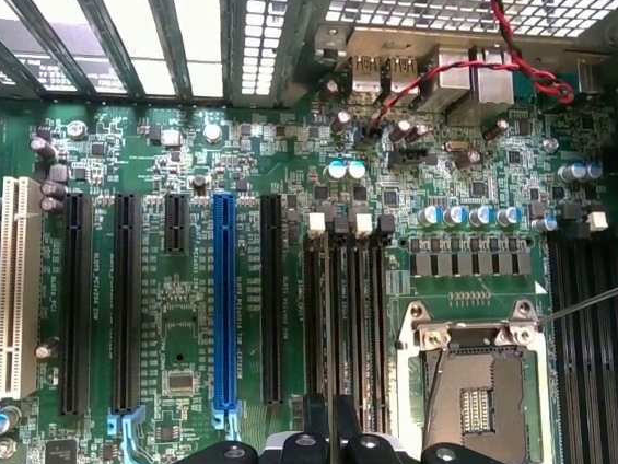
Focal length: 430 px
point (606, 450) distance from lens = 8.2 inches
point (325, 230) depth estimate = 7.6 inches
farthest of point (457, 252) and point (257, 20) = Point (457, 252)
